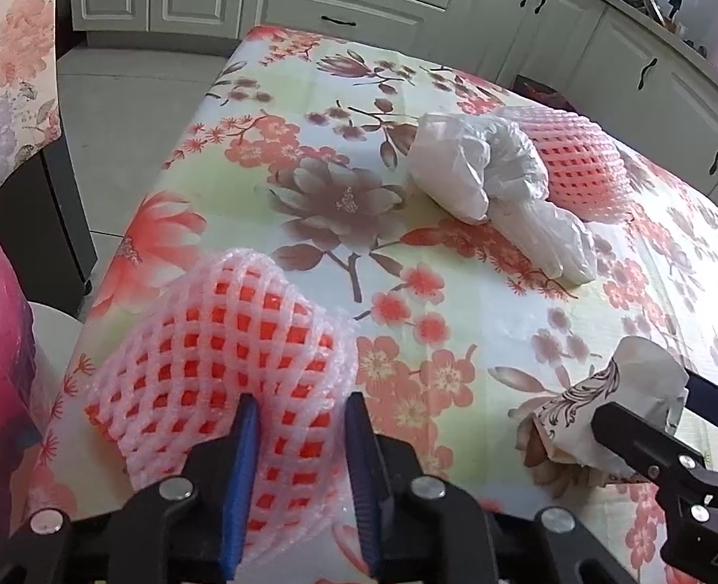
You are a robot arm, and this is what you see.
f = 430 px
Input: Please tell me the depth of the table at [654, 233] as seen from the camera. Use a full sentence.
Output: The table at [654, 233] lies at roughly 13.7in from the camera.
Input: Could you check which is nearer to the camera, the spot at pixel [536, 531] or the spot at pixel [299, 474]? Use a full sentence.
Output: Comparing the spot at pixel [536, 531] and the spot at pixel [299, 474], the smaller distance from the camera belongs to the spot at pixel [536, 531].
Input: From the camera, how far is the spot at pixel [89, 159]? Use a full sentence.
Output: The camera is separated from the spot at pixel [89, 159] by 40.5in.
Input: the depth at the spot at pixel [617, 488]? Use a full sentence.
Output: The camera sees the spot at pixel [617, 488] at a depth of 7.1in.
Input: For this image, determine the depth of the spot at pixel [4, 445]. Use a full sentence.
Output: Looking through the camera, the spot at pixel [4, 445] is about 5.0in away.
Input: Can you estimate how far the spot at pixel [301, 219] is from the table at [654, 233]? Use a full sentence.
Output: The Euclidean distance from the table at [654, 233] to the spot at pixel [301, 219] measures 13.6in.
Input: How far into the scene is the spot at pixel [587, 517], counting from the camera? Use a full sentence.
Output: Relative to the camera, the spot at pixel [587, 517] sits at a depth of 6.6in.
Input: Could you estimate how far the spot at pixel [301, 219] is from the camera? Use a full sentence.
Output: Along the camera's viewing axis, the spot at pixel [301, 219] is 8.8in out.
